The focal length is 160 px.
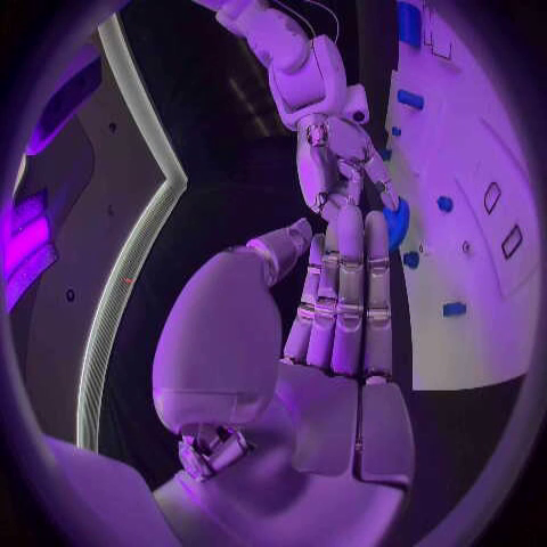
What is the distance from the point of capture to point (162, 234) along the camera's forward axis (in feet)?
3.851

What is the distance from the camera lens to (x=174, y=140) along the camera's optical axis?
1191 millimetres

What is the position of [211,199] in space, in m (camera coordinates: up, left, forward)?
(0.453, 0.501, 1.071)

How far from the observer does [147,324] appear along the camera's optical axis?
86.8 cm

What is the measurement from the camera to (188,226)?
1.058m

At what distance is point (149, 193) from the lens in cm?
112.6

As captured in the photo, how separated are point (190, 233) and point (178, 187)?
67.5 cm

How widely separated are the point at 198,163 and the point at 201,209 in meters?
0.545

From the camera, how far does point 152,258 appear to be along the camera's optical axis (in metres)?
1.104

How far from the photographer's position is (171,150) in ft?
4.092

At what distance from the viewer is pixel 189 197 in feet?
4.001

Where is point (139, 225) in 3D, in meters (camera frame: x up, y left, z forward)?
(0.348, 1.223, 1.027)

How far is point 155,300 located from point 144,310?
6.41 inches

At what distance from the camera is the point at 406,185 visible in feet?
0.668

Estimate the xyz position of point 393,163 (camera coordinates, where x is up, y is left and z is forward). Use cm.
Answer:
(18.5, -24.4, 23.6)
